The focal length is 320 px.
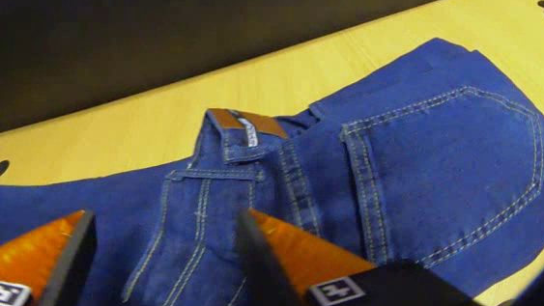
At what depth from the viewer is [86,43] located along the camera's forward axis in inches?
10.18

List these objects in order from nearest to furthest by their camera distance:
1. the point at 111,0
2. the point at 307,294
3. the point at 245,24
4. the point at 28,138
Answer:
1. the point at 307,294
2. the point at 111,0
3. the point at 245,24
4. the point at 28,138

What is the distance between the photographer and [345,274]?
9.2cm

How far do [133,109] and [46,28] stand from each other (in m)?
0.170

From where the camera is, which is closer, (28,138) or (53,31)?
(53,31)

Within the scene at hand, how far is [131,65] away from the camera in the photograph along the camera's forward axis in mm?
302

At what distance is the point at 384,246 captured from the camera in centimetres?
16.4

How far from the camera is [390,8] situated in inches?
12.13

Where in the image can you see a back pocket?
(443,163)

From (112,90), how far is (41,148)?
171 mm

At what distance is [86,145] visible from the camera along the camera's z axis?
34.7 centimetres

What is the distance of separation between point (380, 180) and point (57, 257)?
175 millimetres

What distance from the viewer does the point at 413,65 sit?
26.4 centimetres

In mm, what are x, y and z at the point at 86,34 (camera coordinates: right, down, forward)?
(-184, -134, 247)

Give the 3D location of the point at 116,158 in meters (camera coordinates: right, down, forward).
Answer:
(-0.173, 0.013, 0.319)

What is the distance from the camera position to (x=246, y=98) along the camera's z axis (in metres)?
0.336

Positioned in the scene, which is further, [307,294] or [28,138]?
[28,138]
